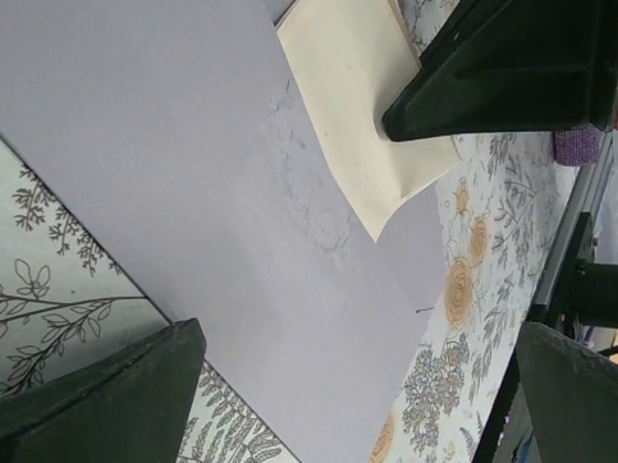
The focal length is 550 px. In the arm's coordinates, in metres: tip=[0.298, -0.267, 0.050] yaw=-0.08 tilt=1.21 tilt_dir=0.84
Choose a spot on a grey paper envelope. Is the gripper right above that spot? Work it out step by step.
Grey paper envelope: at (111, 51)
Going straight down, the gripper lands at: (243, 323)
Error right in the image ≈ -0.046 m
Error up in the image ≈ 0.071 m
Image right, in the arm's axes = (cos(yaw), sin(yaw)) = (cos(-0.08), sin(-0.08)) = (0.997, -0.080)
Image up, in the arm's axes = (-sin(yaw), cos(yaw)) = (0.080, 0.997)
Move = error right · image right + error up · image up = -0.046 · (0.997, -0.080) + 0.071 · (0.080, 0.997) = (-0.040, 0.074) m
Goal = tip + move = (0.298, -0.267) + (-0.040, 0.074) = (0.258, -0.193) m
Distance to move = √((-0.040)² + 0.074²) = 0.084 m
Lined up (within 0.02 m)? 0.084 ≥ 0.02, so no
